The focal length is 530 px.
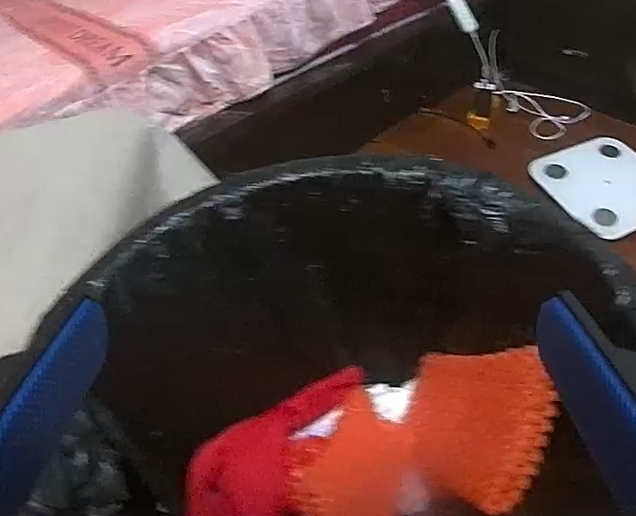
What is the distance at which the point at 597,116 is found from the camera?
124.2 cm

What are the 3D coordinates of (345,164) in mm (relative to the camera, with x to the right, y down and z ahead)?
(18, -62, 346)

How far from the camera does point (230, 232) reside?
343 millimetres

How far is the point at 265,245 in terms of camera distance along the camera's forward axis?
1.170 ft

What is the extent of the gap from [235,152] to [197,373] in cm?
74.1

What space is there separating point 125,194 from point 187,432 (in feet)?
0.70

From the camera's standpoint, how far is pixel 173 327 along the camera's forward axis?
1.093ft

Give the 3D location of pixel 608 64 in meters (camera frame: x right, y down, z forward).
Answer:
(0.764, -0.471, 1.150)

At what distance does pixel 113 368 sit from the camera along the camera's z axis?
289mm

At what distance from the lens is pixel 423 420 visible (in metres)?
0.35

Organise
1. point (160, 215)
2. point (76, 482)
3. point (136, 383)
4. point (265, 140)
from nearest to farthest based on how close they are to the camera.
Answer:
point (76, 482)
point (136, 383)
point (160, 215)
point (265, 140)

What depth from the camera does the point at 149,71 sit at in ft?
2.76

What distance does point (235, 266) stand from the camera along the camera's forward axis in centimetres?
35.3

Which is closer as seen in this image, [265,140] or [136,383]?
[136,383]

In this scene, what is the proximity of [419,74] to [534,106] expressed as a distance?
336 millimetres

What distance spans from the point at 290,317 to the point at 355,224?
85mm

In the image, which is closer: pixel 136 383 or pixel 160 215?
pixel 136 383

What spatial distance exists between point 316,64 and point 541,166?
561mm

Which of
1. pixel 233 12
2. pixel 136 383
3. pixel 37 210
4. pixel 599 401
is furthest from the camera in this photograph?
pixel 233 12

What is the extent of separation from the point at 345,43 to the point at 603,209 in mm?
677

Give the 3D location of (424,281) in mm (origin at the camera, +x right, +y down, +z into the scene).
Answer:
(73, 17, 361)

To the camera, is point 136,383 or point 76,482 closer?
point 76,482

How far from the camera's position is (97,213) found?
15.57 inches
